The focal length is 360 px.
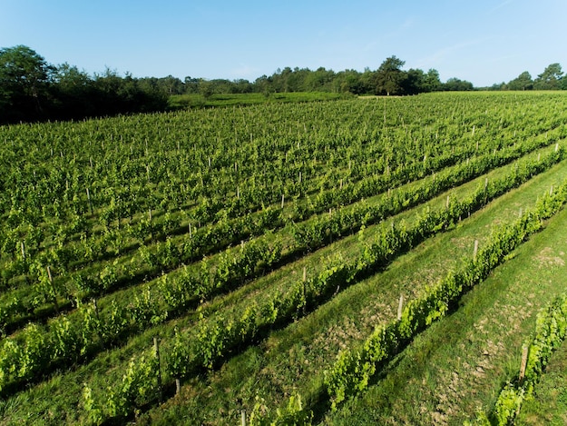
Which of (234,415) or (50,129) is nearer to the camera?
(234,415)

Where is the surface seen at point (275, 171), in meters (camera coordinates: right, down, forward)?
(-0.54, -2.73, 23.83)

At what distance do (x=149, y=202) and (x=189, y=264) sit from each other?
20.0 feet

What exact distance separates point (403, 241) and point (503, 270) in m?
3.14

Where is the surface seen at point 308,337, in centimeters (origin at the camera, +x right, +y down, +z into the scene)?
(63, 306, 899)

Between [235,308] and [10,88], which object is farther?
[10,88]

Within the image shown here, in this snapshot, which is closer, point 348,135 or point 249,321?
point 249,321

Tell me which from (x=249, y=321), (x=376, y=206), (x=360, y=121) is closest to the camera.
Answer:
(x=249, y=321)

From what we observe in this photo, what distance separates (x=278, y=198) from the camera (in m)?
19.2

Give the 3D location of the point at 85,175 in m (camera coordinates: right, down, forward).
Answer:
(-12.31, -2.32, 22.69)

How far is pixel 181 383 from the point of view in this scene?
776cm

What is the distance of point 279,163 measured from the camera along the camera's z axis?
26109 mm

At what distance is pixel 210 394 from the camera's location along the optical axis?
7.43m

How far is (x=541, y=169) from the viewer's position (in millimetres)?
22380

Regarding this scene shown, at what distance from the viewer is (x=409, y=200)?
58.0 ft

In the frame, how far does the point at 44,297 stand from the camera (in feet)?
33.6

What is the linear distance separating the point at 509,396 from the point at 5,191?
23296mm

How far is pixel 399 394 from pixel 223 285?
5893mm

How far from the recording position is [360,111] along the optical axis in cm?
5908

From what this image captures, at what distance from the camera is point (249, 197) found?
17763 millimetres

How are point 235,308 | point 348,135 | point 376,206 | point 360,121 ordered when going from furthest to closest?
point 360,121
point 348,135
point 376,206
point 235,308

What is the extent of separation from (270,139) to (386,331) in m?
28.8

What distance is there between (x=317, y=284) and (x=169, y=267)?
548 cm
